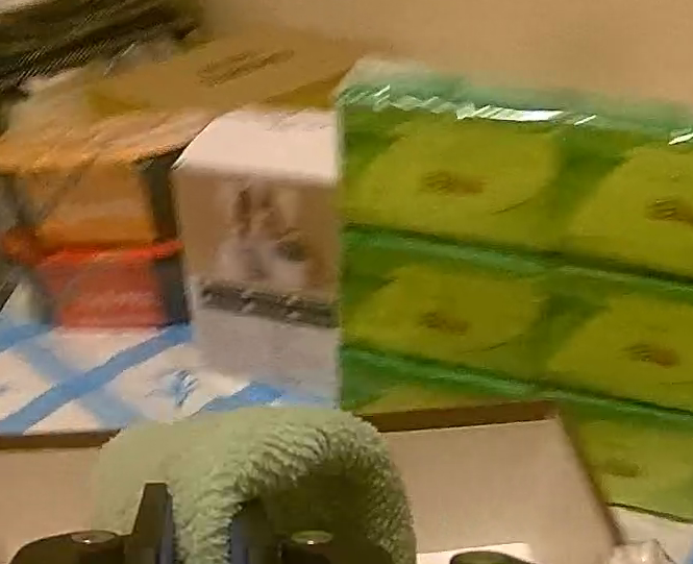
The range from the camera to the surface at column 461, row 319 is 47.2 cm.
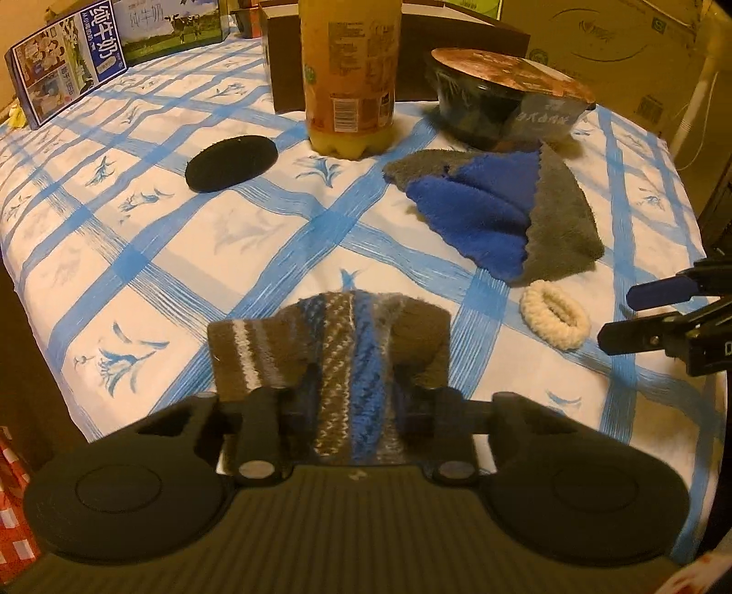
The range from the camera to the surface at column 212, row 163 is 27.9 cm.
